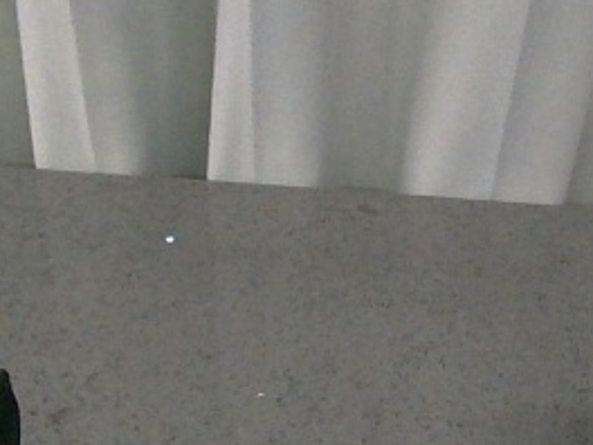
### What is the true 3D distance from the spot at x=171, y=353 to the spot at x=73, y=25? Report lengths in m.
0.234 metres.

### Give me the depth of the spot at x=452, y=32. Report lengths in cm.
59.1 centimetres.

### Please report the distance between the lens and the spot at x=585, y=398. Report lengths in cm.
48.5 centimetres.

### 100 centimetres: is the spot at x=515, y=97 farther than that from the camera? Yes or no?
No.

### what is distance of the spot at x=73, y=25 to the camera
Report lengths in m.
0.593 metres.

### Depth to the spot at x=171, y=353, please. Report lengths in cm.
50.9 centimetres.

